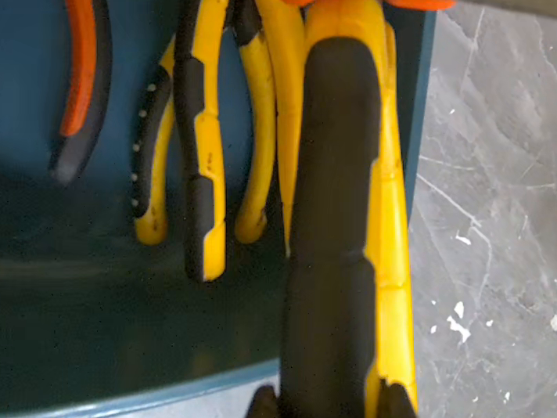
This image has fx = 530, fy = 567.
point (405, 275) depth from viewpoint	3.6 inches
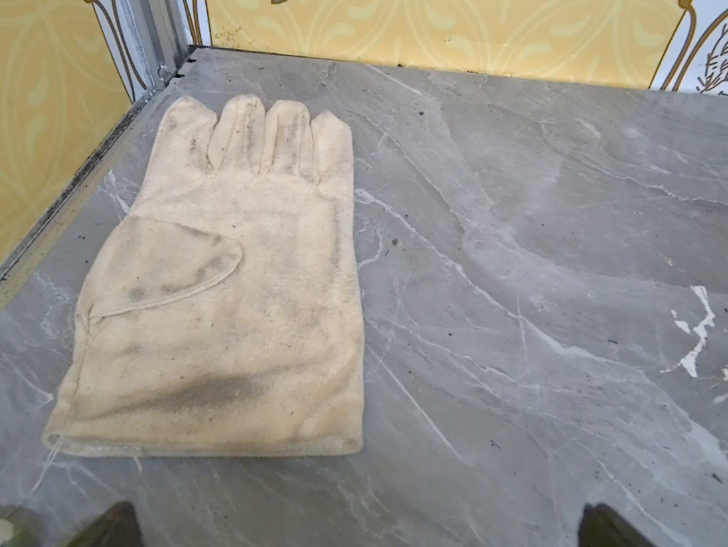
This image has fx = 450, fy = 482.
point (6, 229) depth from viewpoint	11.1 inches
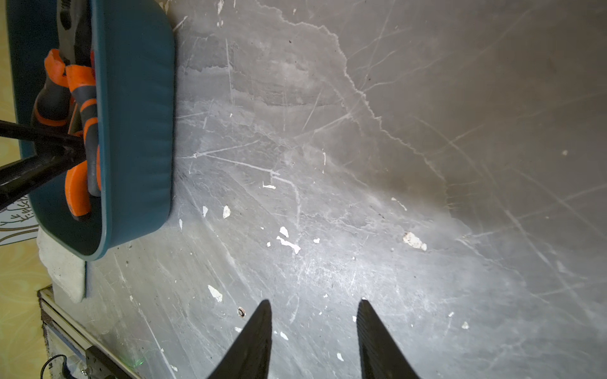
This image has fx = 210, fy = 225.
point (431, 351) depth from viewpoint	5.8 inches
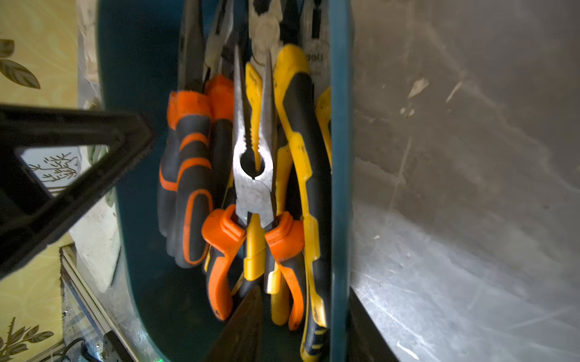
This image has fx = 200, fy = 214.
point (142, 319) depth from viewpoint	5.4 inches
